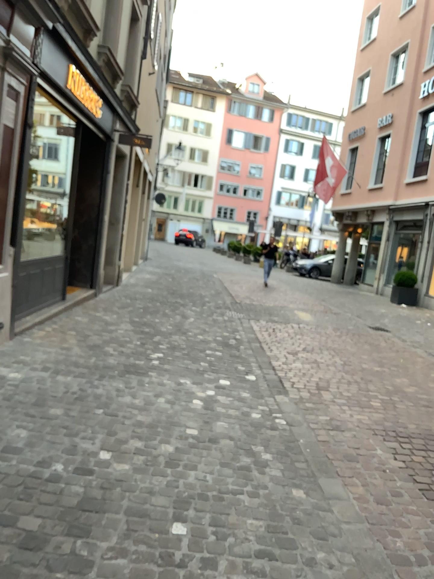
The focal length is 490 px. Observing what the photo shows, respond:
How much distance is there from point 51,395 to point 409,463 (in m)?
2.54

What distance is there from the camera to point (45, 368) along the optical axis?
412 cm

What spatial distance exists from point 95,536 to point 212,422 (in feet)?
5.18

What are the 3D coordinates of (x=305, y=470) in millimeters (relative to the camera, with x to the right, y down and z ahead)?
(551, 1161, 3014)

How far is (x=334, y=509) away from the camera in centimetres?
261

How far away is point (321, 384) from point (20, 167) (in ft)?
11.9

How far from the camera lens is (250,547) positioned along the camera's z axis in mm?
2162

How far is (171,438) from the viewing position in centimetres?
316

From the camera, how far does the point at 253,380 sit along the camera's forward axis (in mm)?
4875

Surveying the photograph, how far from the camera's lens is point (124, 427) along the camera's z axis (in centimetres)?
322

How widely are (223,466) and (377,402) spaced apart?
2.24 metres

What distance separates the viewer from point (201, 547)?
211 cm

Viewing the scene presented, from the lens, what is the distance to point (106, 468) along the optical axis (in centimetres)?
265

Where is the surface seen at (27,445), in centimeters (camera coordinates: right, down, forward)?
(-107, 92, 274)

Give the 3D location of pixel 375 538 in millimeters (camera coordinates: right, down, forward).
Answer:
(783, 1255, 2393)

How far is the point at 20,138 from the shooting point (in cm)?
454
